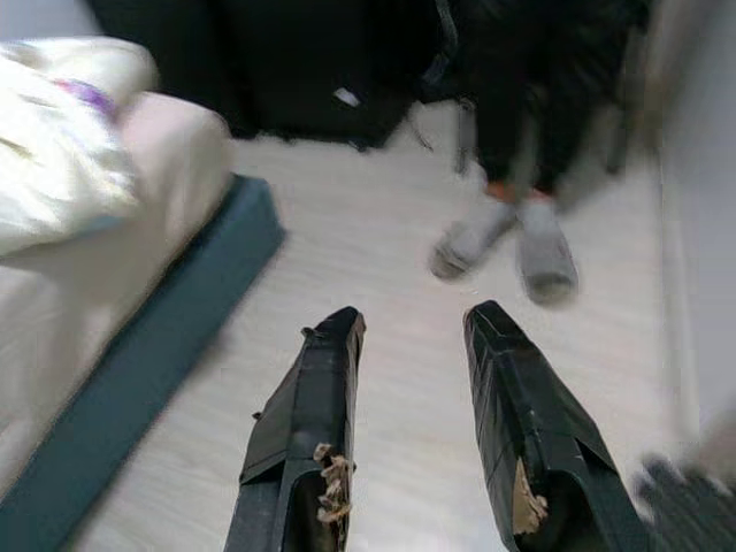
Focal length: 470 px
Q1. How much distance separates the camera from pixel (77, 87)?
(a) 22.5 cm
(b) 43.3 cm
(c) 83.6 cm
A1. c

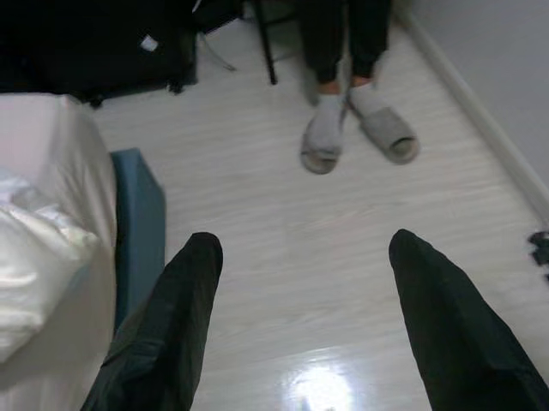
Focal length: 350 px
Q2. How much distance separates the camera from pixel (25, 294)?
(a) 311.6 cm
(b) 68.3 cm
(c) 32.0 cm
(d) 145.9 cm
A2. c

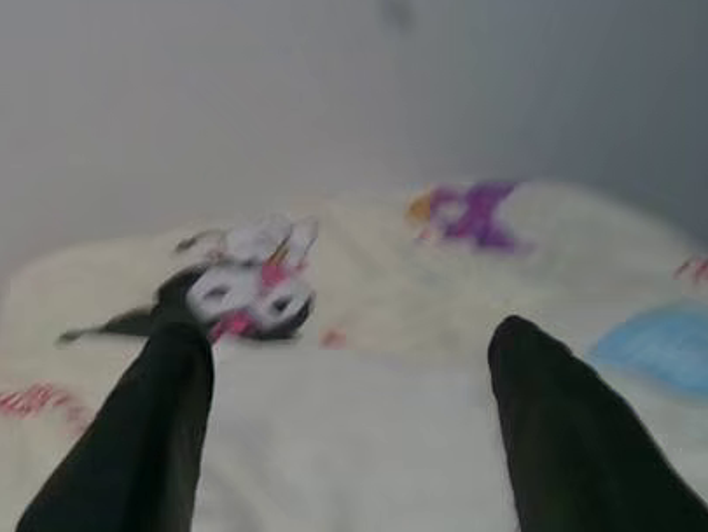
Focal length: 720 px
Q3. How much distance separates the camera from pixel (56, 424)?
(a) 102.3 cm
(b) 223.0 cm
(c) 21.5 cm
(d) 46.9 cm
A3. d

